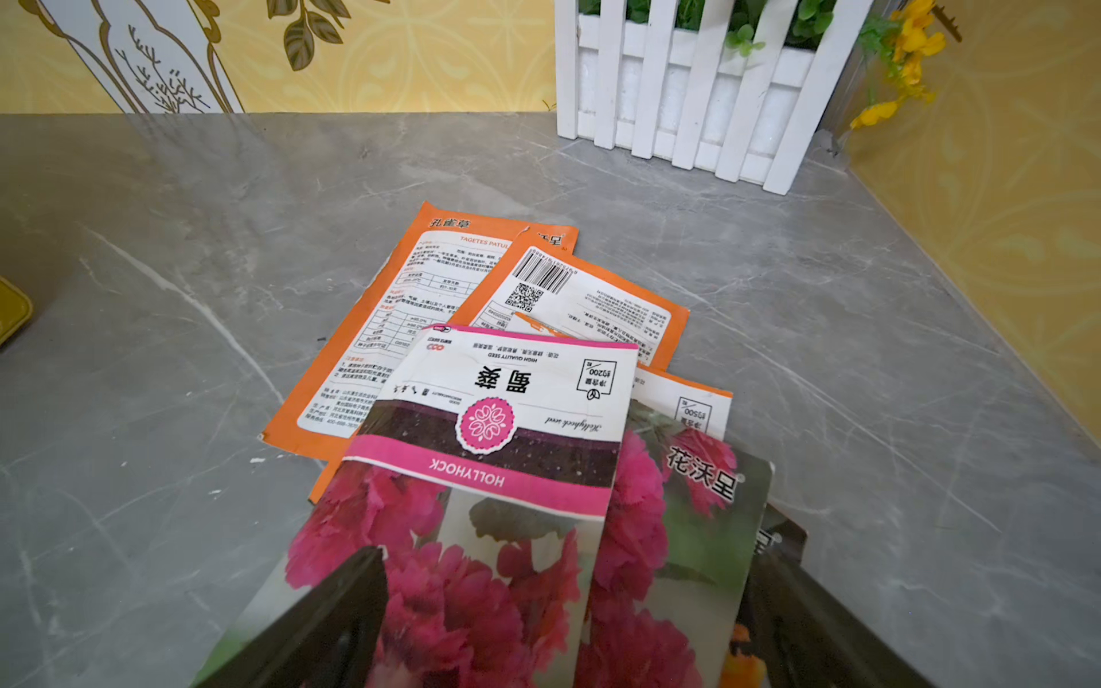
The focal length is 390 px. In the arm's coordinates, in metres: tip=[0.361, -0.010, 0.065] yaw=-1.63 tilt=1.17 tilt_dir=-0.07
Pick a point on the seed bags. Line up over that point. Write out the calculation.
Seed bags: pixel (494, 405)
Where the gripper would land: (560, 592)
Error right in the image ~ -0.029 m
Error up in the image ~ 0.065 m
Image right, in the arm's axes = (cos(yaw), sin(yaw)) = (cos(-1.63), sin(-1.63)) = (-0.059, -0.998)
Image up, in the arm's axes = (-sin(yaw), cos(yaw)) = (0.998, -0.059)
Move = error right * image right + error up * image up = -0.029 * (-0.059, -0.998) + 0.065 * (0.998, -0.059) = (0.067, 0.025) m
New position = tip + move = (0.361, -0.010) + (0.067, 0.025) = (0.428, 0.015) m
Length of the move = sqrt(0.067**2 + 0.025**2) = 0.072 m
Lined up to begin with (within 0.02 m)? 0.072 >= 0.02, so no
